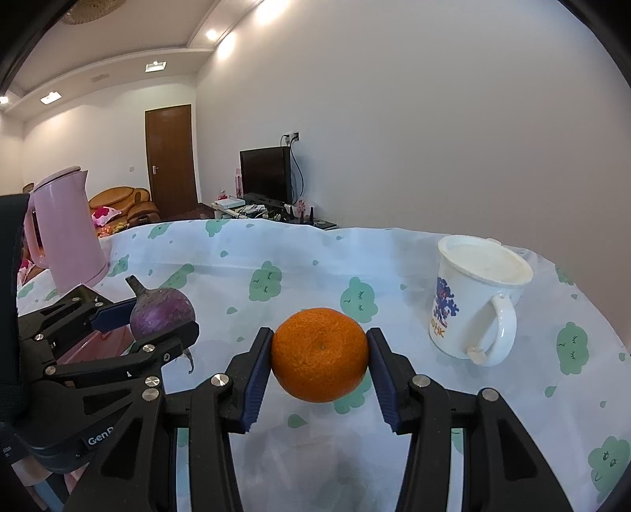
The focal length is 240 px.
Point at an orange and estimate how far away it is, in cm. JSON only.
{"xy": [318, 347], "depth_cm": 9.9}
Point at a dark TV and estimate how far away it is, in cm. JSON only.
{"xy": [266, 167], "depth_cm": 177.9}
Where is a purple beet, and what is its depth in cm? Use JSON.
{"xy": [158, 310], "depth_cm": 12.9}
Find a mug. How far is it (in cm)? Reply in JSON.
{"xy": [483, 279], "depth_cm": 15.0}
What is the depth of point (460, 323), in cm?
18.0
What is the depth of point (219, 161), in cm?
278.7
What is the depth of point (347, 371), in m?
0.095
